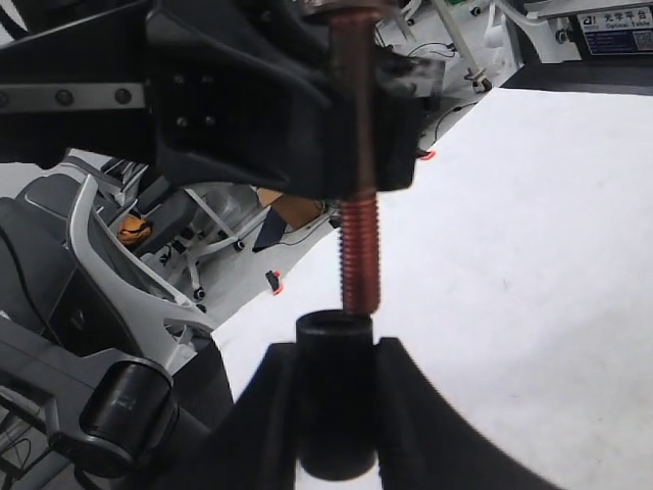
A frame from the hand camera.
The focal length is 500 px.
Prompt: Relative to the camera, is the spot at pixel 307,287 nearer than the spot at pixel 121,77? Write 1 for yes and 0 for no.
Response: 0

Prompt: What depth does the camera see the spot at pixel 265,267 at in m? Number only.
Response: 2.478

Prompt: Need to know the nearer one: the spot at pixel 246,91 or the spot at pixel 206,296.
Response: spot at pixel 246,91

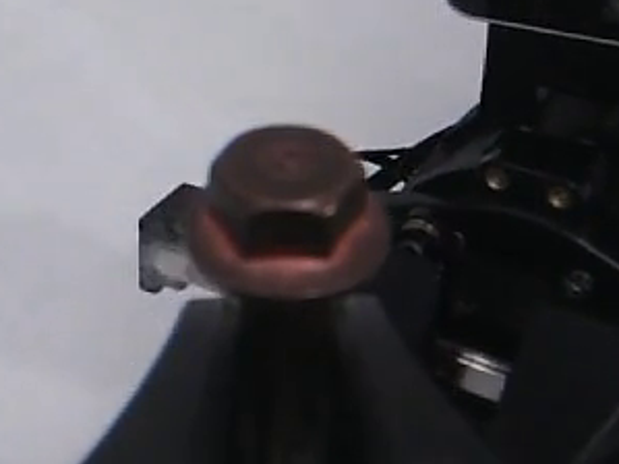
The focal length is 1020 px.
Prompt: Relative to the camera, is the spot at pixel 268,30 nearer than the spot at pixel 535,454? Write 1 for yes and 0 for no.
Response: 0

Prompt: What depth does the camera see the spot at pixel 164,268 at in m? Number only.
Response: 0.233

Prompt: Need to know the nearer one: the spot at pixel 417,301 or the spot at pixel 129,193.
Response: spot at pixel 417,301

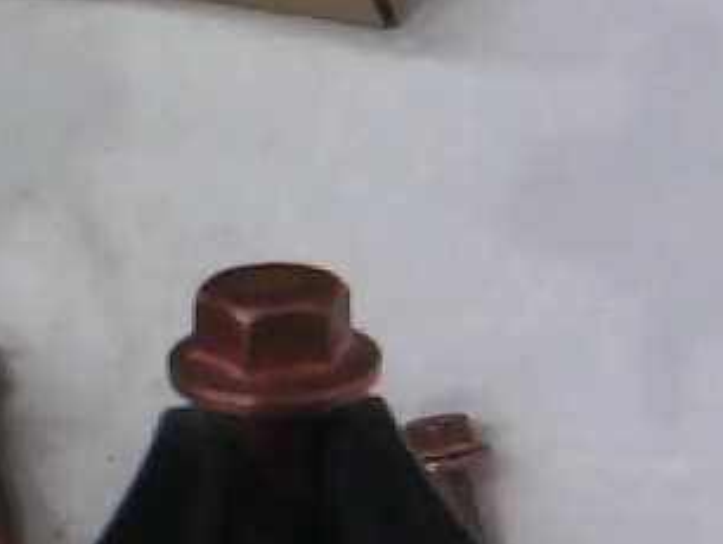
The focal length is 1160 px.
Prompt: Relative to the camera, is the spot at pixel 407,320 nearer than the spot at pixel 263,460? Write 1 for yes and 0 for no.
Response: 0

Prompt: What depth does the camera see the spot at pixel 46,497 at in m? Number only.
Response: 0.266

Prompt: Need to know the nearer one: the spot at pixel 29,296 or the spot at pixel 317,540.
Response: spot at pixel 317,540

